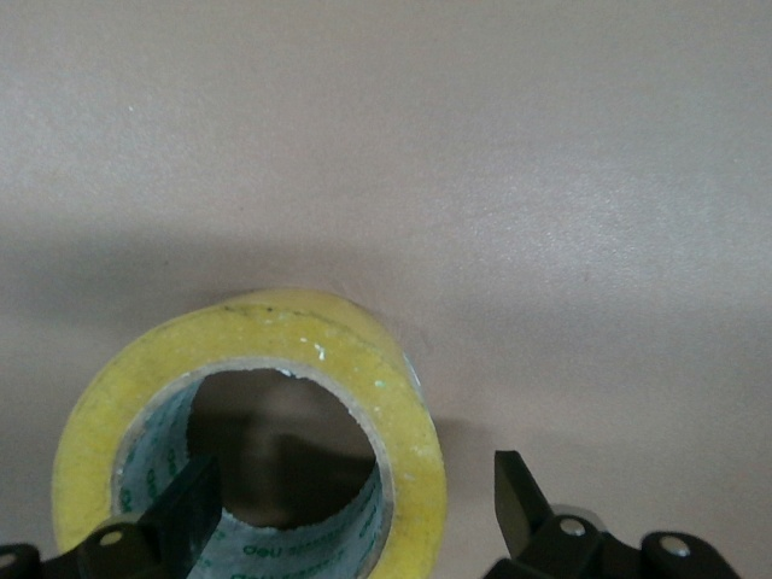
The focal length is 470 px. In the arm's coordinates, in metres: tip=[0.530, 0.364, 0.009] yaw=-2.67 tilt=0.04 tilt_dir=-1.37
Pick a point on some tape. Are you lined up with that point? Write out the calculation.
Tape: pixel (122, 445)
Spot straight below the gripper: (358, 455)
Offset right in the image ≈ -0.064 m
Offset up in the image ≈ 0.020 m
Image right, in the arm's axes = (cos(yaw), sin(yaw)) = (cos(-2.67), sin(-2.67)) = (-0.891, -0.454)
Image up, in the arm's axes = (-sin(yaw), cos(yaw)) = (0.454, -0.891)
Move = offset right * image right + offset up * image up = -0.064 * (-0.891, -0.454) + 0.020 * (0.454, -0.891) = (0.066, 0.011) m
Target = tip + move = (0.530, 0.364) + (0.066, 0.011) = (0.596, 0.375) m
Distance to move = sqrt(0.066^2 + 0.011^2) = 0.067 m
Lined up (within 0.02 m)? 0.067 >= 0.02, so no
